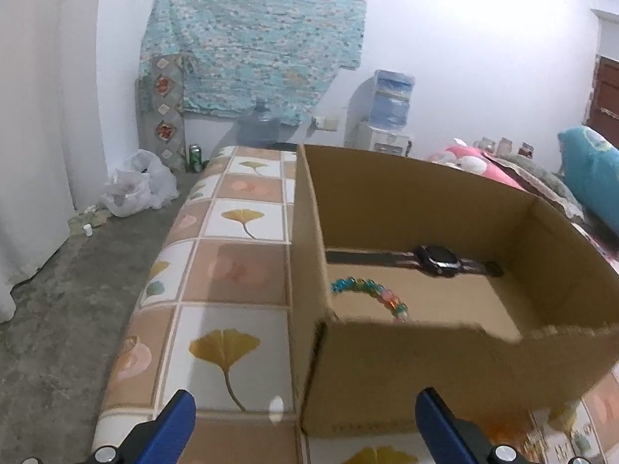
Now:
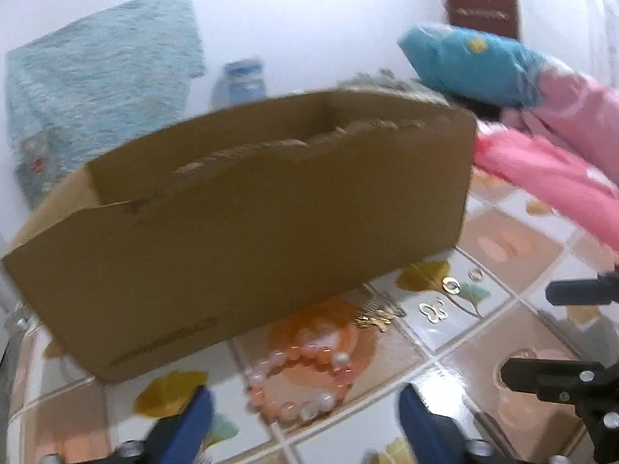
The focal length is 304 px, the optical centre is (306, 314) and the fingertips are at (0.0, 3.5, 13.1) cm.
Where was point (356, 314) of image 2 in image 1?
[523, 439]
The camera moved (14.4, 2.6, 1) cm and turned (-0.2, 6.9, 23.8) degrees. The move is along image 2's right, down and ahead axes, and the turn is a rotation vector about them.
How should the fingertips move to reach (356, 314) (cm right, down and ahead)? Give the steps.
Same point in image 1: (523, 439)
Lens distortion: too large to triangulate
Depth by eye ~ 19.3 cm
Right of the camera = (x - centre x) * depth / focal length = (356 - 306) * 19.3 / 304 = 3.2 cm
Down from the camera = (y - centre y) * depth / focal length = (314 - 314) * 19.3 / 304 = 0.0 cm
Offset = (right, down, depth) - fingertips = (3.2, 0.0, 19.3) - (0.0, 3.5, 13.1) = (3.2, -3.5, 6.2) cm
Between the fingers? no
